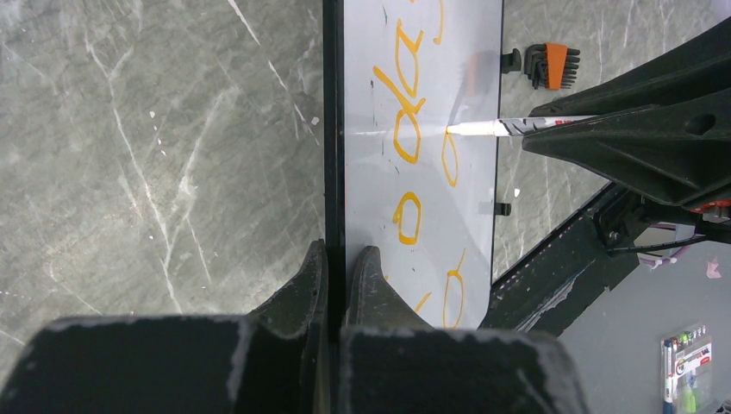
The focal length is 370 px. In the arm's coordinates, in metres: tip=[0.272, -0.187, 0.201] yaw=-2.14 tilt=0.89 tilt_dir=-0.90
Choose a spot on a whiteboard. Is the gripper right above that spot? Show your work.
Whiteboard: at (422, 43)
Where the gripper would land: (277, 216)
Offset right in the picture ≈ 0.045 m
Offset up in the picture ≈ 0.098 m
Picture right, in the arm's axes = (cos(yaw), sin(yaw)) = (cos(-2.14), sin(-2.14)) = (-0.539, -0.842)
Picture up, in the arm's axes = (-sin(yaw), cos(yaw)) = (0.842, -0.539)
Move = offset right × picture right + offset up × picture up = 0.045 × (-0.539, -0.842) + 0.098 × (0.842, -0.539) = (0.058, -0.091) m
Target = tip + move = (0.272, -0.187) + (0.058, -0.091) = (0.330, -0.278) m
Distance to move = √(0.058² + (-0.091)²) = 0.108 m
Lined up (within 0.02 m)? 0.108 ≥ 0.02, so no
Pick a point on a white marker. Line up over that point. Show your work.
White marker: at (509, 127)
Where the gripper would land: (277, 216)
Offset right in the picture ≈ 0.100 m
Offset up in the picture ≈ 0.061 m
Picture right, in the arm's axes = (cos(yaw), sin(yaw)) = (cos(-2.14), sin(-2.14)) = (-0.539, -0.842)
Picture up, in the arm's axes = (-sin(yaw), cos(yaw)) = (0.842, -0.539)
Move = offset right × picture right + offset up × picture up = 0.100 × (-0.539, -0.842) + 0.061 × (0.842, -0.539) = (-0.003, -0.117) m
Target = tip + move = (0.272, -0.187) + (-0.003, -0.117) = (0.269, -0.304) m
Distance to move = √((-0.003)² + (-0.117)²) = 0.117 m
Lined up already (within 0.02 m)? 0.117 ≥ 0.02, so no
